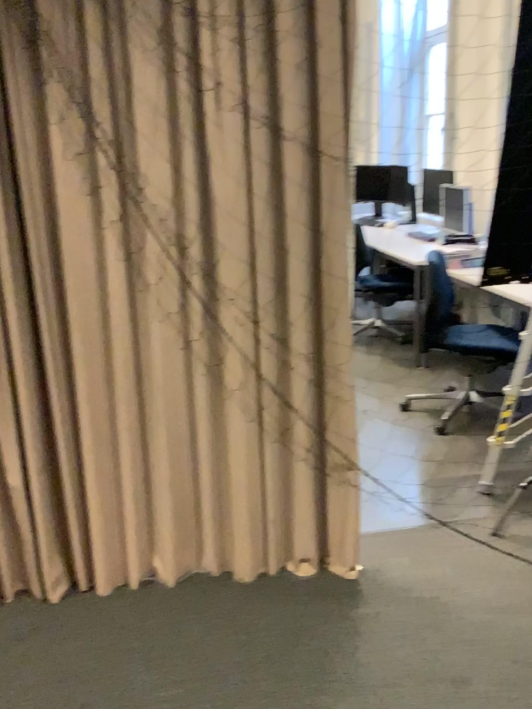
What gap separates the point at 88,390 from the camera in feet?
8.39

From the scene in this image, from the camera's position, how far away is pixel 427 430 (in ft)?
13.2

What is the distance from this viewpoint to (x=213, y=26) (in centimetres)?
231

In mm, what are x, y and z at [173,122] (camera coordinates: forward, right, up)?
(2347, -285, 717)

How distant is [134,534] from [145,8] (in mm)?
1749

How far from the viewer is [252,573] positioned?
2774 mm

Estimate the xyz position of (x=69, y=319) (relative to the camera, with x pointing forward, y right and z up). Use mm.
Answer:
(2495, -639, 115)

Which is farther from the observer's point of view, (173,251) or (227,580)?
(227,580)

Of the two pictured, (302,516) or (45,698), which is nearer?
(45,698)

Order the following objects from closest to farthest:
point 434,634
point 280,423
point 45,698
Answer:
point 45,698 → point 434,634 → point 280,423

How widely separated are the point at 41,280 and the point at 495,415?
2.57 meters

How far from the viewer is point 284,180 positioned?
248 centimetres

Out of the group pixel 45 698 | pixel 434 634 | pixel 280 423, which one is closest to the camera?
pixel 45 698

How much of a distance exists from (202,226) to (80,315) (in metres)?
0.50

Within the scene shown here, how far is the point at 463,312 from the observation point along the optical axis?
432 centimetres

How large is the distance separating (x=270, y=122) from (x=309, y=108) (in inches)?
5.3

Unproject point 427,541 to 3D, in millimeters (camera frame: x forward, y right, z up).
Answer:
(2946, 625, -722)

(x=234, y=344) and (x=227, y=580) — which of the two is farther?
(x=227, y=580)

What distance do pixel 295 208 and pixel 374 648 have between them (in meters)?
1.41

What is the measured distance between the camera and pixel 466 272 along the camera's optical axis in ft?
14.7

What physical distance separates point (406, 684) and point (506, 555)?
32.2 inches

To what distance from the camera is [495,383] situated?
4219 mm

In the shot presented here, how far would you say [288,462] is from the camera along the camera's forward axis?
8.88 ft
